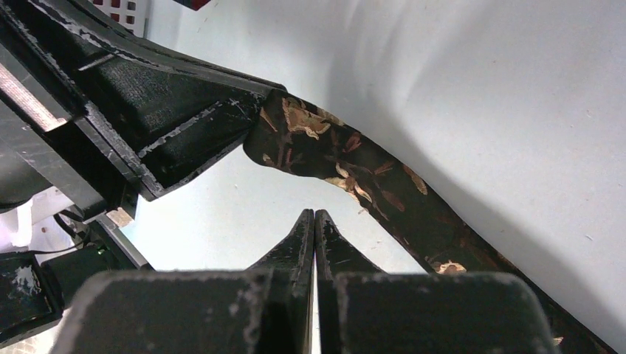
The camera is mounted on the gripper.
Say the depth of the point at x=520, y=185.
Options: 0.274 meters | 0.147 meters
0.147 meters
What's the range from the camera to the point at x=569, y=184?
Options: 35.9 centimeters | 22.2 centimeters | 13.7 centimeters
13.7 centimeters
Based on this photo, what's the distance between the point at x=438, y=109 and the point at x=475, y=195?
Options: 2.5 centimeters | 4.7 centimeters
4.7 centimeters
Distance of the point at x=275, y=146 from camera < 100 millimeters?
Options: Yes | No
No
